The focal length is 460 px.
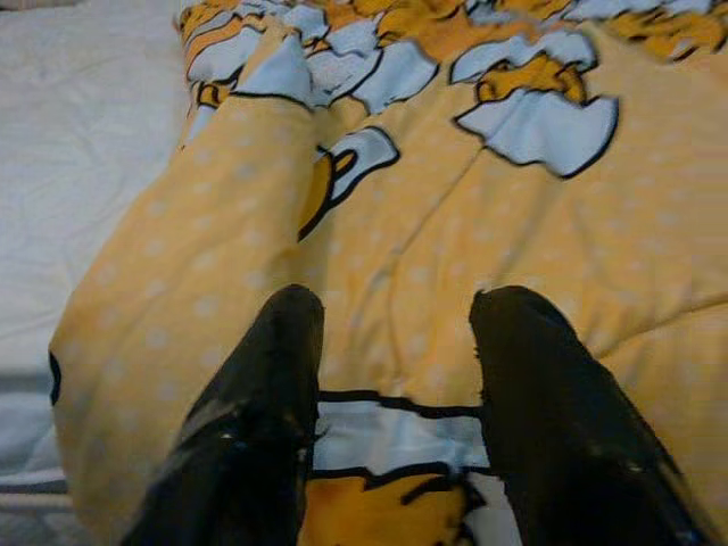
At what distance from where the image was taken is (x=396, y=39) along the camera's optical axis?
55.9 centimetres

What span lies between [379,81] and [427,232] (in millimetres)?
239

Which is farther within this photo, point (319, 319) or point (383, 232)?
point (383, 232)

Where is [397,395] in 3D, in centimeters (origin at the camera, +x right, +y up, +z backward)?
(1.8, -6.8, -25.2)

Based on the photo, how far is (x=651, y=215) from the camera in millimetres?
290

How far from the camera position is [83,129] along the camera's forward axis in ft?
1.847

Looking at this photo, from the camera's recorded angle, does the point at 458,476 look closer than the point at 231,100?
Yes

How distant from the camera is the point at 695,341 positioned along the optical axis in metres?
0.234

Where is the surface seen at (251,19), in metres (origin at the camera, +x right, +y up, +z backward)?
(-0.121, 0.270, -0.493)

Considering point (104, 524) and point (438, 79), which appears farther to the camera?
point (438, 79)

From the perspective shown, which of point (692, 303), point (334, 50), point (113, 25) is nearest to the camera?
point (692, 303)

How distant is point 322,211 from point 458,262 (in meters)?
0.110

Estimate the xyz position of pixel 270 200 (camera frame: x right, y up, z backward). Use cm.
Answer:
(-5.8, 4.3, -28.3)

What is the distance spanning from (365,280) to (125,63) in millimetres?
670

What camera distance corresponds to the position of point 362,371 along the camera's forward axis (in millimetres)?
260

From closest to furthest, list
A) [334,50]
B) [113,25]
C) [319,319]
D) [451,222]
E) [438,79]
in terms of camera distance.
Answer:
[319,319] → [451,222] → [438,79] → [334,50] → [113,25]

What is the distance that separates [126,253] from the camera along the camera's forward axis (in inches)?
10.10

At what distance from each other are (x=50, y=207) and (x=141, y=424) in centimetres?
31.4

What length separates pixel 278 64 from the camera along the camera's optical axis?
1.172 ft

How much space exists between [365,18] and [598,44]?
32.0 cm

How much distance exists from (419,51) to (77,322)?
0.438m

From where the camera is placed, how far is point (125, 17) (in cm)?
94.5

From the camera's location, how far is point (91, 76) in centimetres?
70.4
